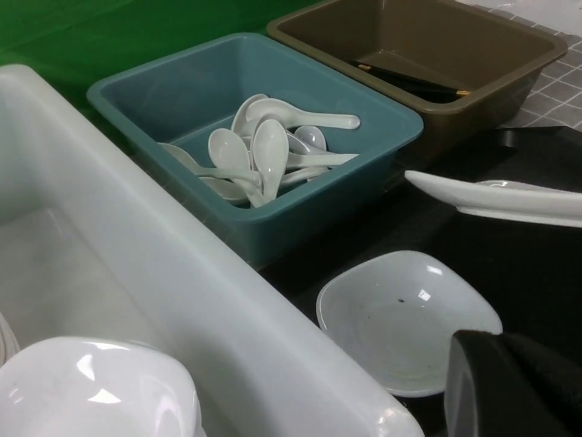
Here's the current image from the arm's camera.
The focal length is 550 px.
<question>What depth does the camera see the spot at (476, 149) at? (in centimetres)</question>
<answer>Roughly 64.4 centimetres from the viewpoint.</answer>
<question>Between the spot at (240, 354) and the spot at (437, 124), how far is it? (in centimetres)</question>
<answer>I'd say 34.1 centimetres.</answer>
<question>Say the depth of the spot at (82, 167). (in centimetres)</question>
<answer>Close to 44.3 centimetres.</answer>
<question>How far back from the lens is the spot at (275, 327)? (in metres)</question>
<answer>0.291 metres, roughly.</answer>
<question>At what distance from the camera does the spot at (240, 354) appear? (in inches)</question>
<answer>About 13.1 inches from the camera.</answer>
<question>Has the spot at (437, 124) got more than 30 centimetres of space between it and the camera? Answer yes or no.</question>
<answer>Yes</answer>
